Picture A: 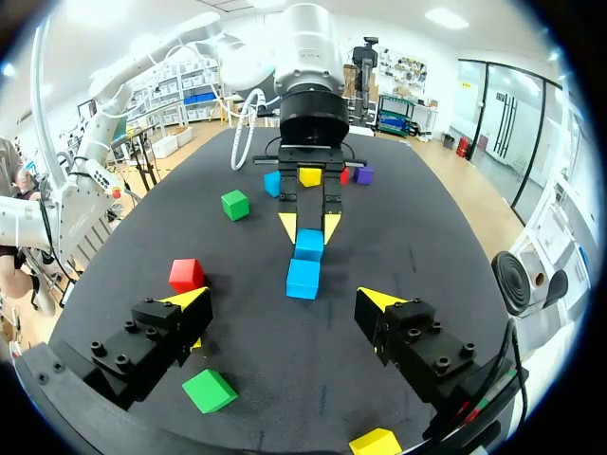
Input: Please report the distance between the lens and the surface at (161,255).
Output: Approximately 0.235 m.
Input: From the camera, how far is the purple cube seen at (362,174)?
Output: Roughly 0.361 m.
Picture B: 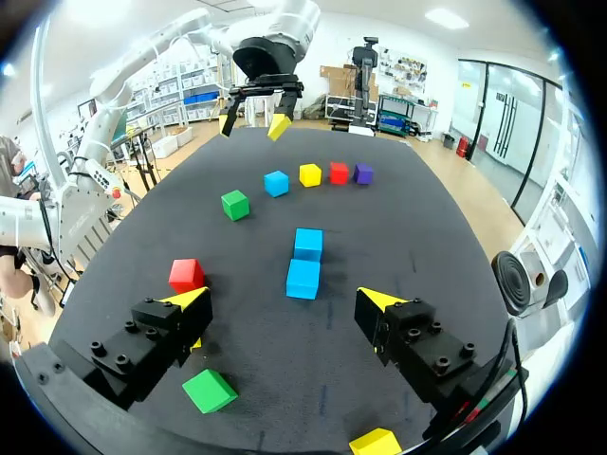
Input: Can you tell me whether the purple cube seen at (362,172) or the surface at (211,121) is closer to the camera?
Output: The purple cube seen at (362,172) is closest.
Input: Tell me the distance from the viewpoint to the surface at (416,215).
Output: It's about 0.302 m away.
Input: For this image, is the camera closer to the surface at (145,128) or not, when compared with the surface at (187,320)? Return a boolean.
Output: false
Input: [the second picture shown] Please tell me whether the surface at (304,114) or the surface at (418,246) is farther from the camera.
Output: My answer is the surface at (304,114).
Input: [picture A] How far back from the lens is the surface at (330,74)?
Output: The surface at (330,74) sits about 0.188 m away.
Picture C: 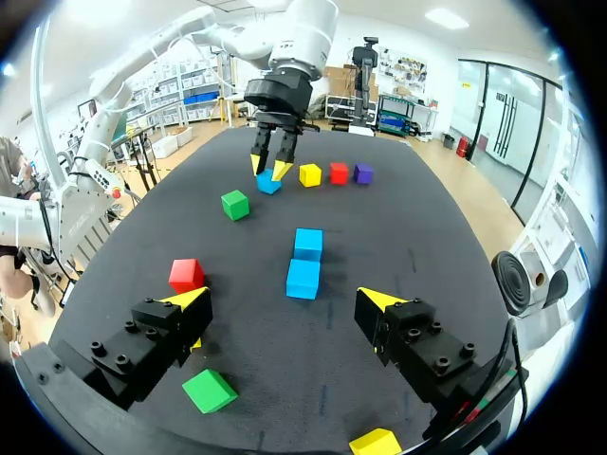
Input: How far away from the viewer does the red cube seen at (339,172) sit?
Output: About 0.356 m from the camera.
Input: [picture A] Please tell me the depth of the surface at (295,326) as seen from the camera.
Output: 0.176 m.
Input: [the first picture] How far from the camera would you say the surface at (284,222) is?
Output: Looks like 0.228 m.
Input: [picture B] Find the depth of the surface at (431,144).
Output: About 3.188 m from the camera.
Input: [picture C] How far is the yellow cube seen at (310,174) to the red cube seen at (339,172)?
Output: Close to 0.054 m.
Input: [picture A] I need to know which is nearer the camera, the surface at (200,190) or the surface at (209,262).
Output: the surface at (209,262)
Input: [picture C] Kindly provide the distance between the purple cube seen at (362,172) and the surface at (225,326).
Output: 0.339 m or so.
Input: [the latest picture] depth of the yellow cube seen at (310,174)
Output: Around 0.350 m.
